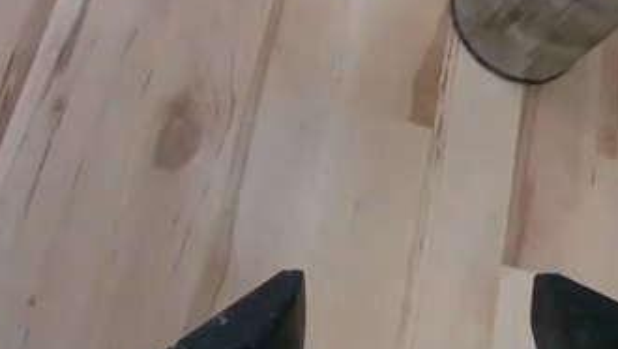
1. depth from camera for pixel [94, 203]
Roughly 0.254 m from the viewpoint.
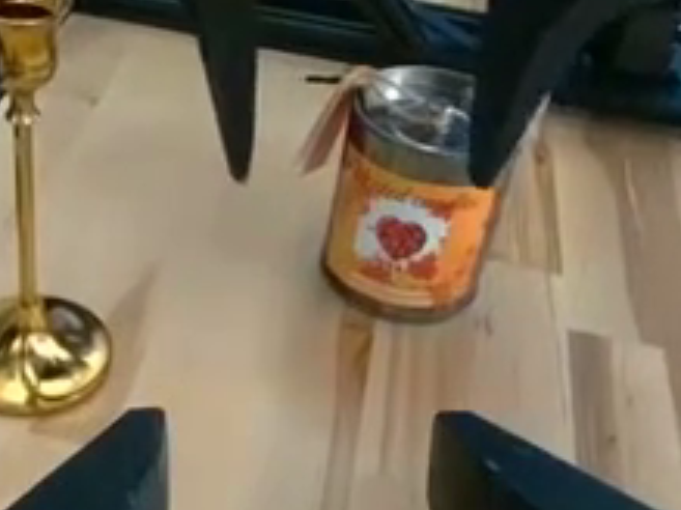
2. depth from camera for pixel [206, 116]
Roughly 0.581 m from the viewpoint.
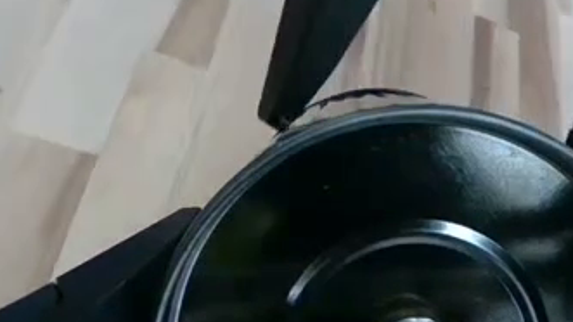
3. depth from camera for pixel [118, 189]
Roughly 0.299 m from the viewpoint.
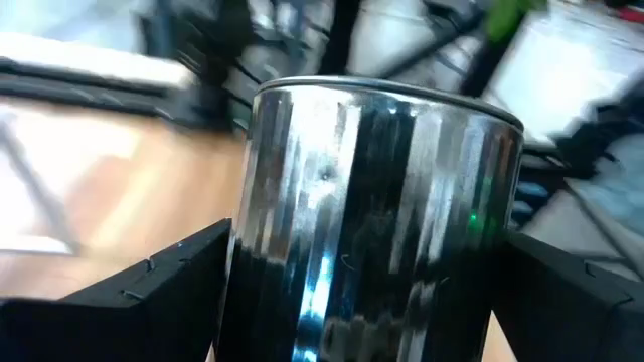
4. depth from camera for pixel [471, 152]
Roughly 0.070 m from the viewpoint.
